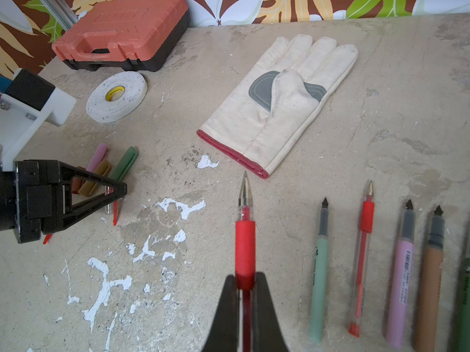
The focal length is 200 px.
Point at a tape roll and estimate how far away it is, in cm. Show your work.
Pixel: (117, 96)
Opposite edges: (92, 118), (141, 74)
Apparent size = sqrt((141 - 92)^2 + (118 - 74)^2) = 66 px
Real size ≈ 11.9 cm
Distance from the camera = focal length * real size / apparent size = 200 * 11.9 / 66 = 36.1 cm
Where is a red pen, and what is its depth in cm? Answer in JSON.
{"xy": [367, 220], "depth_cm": 19.5}
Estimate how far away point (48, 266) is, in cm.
25.1
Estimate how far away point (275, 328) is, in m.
0.06
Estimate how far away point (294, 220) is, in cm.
21.7
